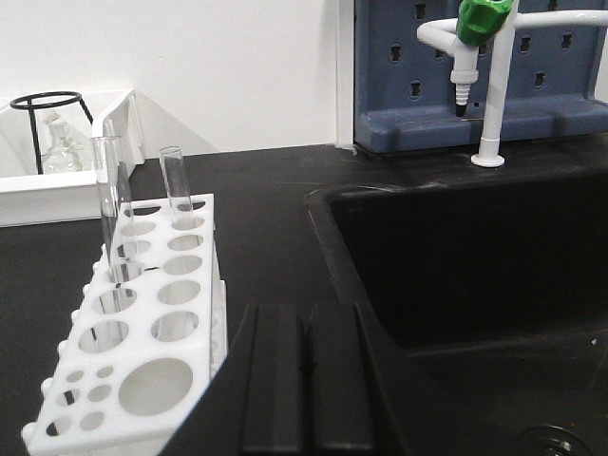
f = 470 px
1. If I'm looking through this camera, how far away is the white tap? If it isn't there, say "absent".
63.0 centimetres
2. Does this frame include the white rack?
yes
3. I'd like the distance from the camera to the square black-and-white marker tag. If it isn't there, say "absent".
absent
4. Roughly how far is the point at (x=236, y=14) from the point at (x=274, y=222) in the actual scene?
34.3 centimetres
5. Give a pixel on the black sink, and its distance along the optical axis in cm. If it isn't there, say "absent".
(x=456, y=256), 66.1 centimetres
